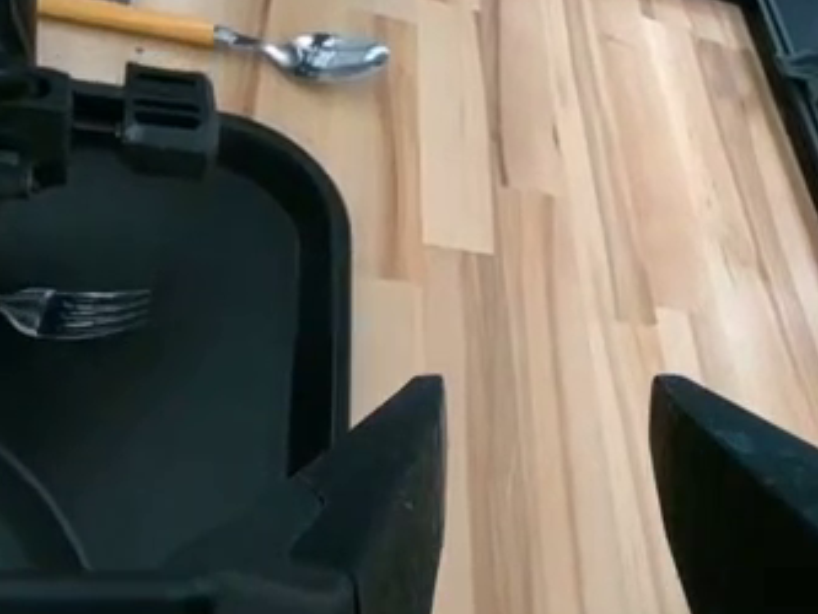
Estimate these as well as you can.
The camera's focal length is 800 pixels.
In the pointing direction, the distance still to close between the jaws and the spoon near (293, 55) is 39 cm.
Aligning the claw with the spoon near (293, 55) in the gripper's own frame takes 12 cm left and 1 cm up.
